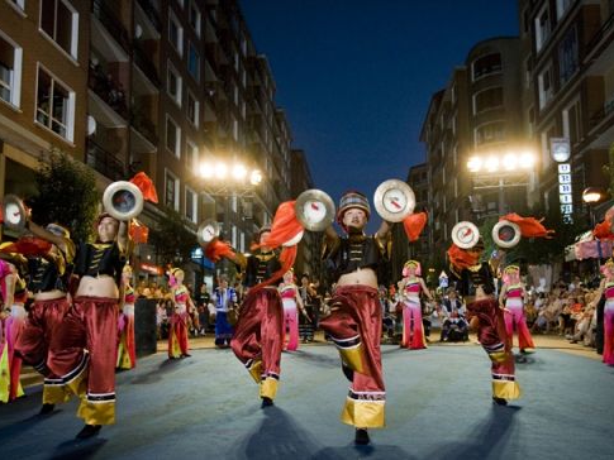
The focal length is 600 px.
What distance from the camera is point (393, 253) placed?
21.1 feet

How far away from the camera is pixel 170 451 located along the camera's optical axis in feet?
16.7

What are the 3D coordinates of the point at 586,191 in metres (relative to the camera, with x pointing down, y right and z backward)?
(-1.14, 8.28, -17.64)

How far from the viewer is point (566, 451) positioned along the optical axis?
501 cm

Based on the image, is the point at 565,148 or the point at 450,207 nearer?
the point at 565,148

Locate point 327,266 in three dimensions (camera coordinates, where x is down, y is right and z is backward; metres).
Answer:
(0.39, 0.22, -6.46)

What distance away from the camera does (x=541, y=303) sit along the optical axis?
2243 centimetres

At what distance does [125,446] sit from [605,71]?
27.2 metres

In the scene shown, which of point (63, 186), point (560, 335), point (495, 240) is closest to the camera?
point (495, 240)

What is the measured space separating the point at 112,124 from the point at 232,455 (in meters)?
22.5

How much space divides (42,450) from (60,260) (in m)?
2.47

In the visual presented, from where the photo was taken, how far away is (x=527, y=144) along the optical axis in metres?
36.4

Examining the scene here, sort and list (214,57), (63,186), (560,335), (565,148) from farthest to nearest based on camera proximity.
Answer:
(214,57) → (565,148) → (560,335) → (63,186)

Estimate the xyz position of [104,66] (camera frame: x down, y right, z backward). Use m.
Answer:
(-6.90, -8.52, -25.40)

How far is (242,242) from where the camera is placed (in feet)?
159

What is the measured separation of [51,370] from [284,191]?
70.7m

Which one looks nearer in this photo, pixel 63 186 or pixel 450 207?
pixel 63 186

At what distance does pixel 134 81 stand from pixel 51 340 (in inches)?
912

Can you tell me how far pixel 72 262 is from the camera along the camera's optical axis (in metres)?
6.41

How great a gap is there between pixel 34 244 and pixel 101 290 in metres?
1.64

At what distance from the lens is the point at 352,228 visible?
20.2 feet

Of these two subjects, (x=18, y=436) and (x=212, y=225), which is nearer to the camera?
(x=18, y=436)

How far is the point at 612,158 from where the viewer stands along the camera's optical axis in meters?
17.4
